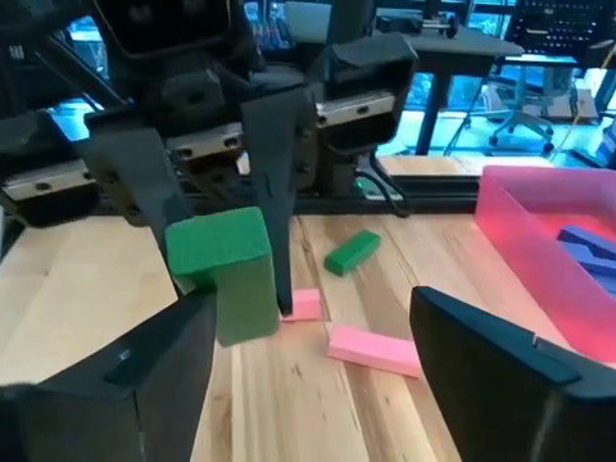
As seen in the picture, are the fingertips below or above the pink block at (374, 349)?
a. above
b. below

a.

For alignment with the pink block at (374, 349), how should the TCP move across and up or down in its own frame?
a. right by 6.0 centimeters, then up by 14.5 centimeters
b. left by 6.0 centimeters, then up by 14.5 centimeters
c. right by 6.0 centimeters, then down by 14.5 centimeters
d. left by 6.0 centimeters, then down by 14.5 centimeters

c.

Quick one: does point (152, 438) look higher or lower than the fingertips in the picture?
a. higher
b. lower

b.

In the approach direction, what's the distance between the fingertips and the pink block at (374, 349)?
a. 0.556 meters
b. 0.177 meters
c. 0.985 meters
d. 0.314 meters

b.

